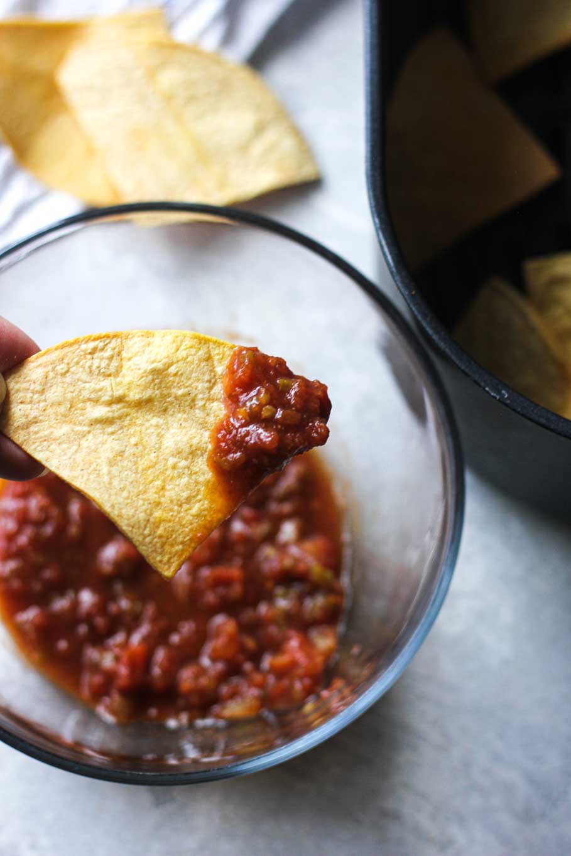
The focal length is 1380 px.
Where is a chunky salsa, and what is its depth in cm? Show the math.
Pixel: (267, 416)
Opposite edges: (237, 486), (287, 366)
Size in the image = sqrt((287 - 237)**2 + (486 - 366)**2) = 130 px
Actual size ~ 3.4 cm
Depth = focal length * actual size / size in the image = 1380 * 3.4 / 130 = 36.1 cm
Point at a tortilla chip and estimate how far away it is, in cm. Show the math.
Pixel: (183, 123)
Opposite edges: (58, 77), (315, 174)
Size in the image = sqrt((315 - 58)**2 + (174 - 77)**2) = 275 px
Actual size ~ 9.2 cm
Depth = focal length * actual size / size in the image = 1380 * 9.2 / 275 = 46.2 cm
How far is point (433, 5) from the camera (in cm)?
46.1
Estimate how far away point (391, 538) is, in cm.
46.8
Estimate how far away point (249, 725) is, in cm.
44.3
